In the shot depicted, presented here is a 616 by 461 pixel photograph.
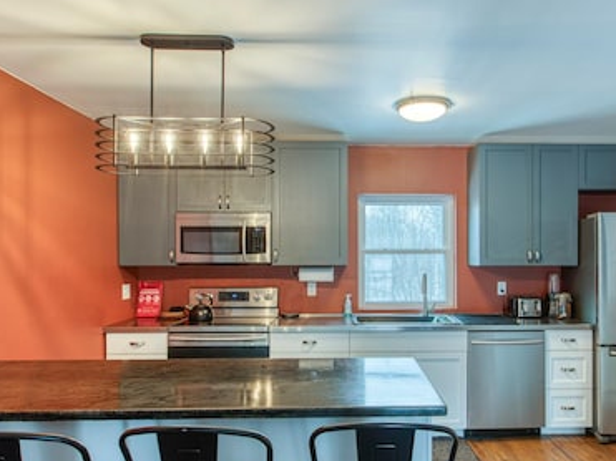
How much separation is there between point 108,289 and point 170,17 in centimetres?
241

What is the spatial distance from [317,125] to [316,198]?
0.59m

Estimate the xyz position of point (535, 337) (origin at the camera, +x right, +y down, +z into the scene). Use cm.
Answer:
(174, 82, 357)

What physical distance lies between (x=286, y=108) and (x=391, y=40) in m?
1.19

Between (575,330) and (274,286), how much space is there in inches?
96.1

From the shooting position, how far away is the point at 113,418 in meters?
1.65

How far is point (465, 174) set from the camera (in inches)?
168

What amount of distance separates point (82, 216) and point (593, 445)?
398 centimetres

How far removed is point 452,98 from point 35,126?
7.91 ft

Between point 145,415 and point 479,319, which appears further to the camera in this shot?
point 479,319

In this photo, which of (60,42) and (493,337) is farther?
(493,337)

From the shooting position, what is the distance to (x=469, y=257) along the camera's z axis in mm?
4176

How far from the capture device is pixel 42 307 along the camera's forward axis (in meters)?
3.05

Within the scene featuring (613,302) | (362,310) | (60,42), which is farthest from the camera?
(362,310)

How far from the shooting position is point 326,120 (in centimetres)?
357

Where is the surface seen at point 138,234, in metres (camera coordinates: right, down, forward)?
(-1.31, 0.05, 4.10)

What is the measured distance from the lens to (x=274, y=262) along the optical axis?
403 cm

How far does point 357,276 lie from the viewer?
169 inches

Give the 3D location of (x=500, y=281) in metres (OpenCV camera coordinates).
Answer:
(1.70, 0.45, 4.17)

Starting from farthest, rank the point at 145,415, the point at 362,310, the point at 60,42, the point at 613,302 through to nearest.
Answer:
1. the point at 362,310
2. the point at 613,302
3. the point at 60,42
4. the point at 145,415

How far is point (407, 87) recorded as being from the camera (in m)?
2.81

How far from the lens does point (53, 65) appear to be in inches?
107

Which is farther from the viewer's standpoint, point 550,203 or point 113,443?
point 550,203
